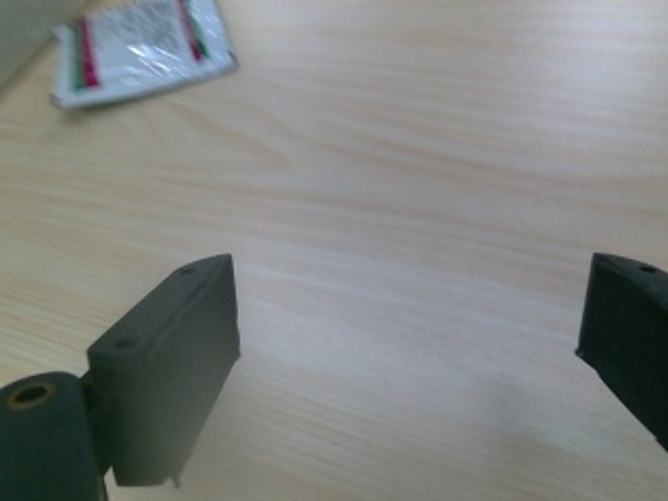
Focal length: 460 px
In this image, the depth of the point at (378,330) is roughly 16 cm.
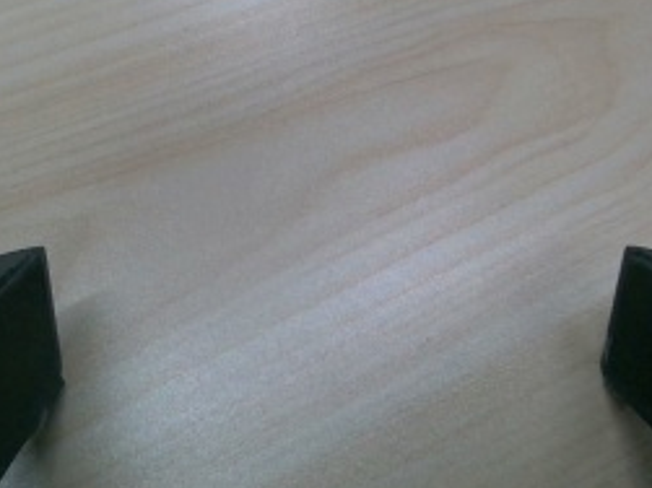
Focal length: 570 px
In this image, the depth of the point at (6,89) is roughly 14 cm.
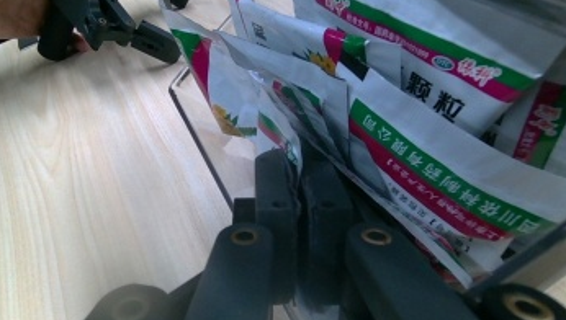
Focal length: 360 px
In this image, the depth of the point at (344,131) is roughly 11 cm.
